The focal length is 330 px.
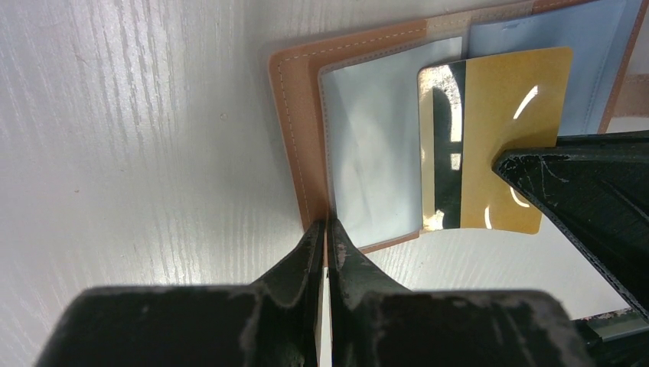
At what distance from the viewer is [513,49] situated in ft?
0.42

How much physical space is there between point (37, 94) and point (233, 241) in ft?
0.28

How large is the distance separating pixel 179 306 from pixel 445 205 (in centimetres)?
14.9

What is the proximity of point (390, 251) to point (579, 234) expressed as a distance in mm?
84

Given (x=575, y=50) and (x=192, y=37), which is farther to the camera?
(x=575, y=50)

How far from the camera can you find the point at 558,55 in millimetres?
115

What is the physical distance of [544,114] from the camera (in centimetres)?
12.6

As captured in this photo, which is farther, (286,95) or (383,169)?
(383,169)

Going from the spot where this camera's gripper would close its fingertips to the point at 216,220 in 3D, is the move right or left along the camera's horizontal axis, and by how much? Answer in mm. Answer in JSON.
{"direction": "left", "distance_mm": 45}

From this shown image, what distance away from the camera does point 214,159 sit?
12.4 centimetres

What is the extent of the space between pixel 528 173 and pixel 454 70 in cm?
5.2

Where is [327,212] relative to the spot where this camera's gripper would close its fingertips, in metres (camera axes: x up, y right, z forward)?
(0.006, 0.001, 0.001)

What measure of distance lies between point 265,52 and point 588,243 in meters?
0.14

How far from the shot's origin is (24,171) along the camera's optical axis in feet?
0.35

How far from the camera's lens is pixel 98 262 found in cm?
13.3

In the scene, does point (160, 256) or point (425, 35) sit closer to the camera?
point (425, 35)

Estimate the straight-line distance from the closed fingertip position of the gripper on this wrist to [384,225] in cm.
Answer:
3.3

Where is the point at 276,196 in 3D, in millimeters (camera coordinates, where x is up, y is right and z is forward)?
(-5, -23, 140)

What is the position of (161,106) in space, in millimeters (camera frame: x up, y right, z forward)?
(26, -56, 109)

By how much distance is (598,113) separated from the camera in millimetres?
157

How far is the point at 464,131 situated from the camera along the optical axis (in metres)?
0.14

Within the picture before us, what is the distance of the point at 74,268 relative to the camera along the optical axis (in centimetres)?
13.2

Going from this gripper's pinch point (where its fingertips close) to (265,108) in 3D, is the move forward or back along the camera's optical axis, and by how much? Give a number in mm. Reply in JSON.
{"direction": "back", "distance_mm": 30}

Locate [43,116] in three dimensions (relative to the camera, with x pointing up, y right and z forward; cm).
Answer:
(2.1, -8.9, 10.2)
